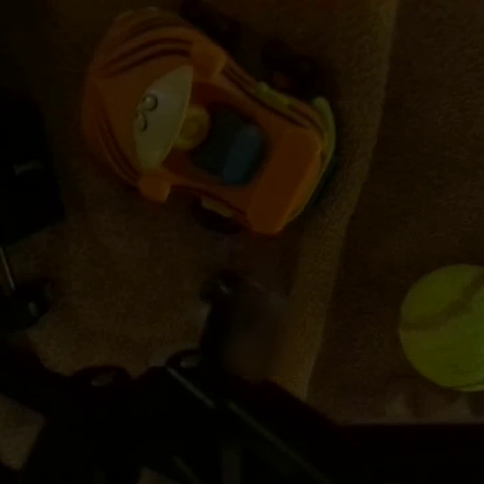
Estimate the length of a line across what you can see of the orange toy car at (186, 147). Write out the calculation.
Actual size ≈ 6.9 cm
Edge pixels: (153, 200), (240, 66)
Size in the image = √((240 − 153)² + (200 − 66)²) = 160 px
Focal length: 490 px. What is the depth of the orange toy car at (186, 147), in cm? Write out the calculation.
Depth = focal length × actual size / size in the image = 490 × 6.9 / 160 = 21.1 cm
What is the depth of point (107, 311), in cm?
30.0
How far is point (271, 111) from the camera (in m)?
0.210
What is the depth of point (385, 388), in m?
0.289
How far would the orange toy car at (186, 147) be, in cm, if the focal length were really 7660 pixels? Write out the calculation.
Depth = focal length × actual size / size in the image = 7660 × 6.9 / 160 = 330.3 cm
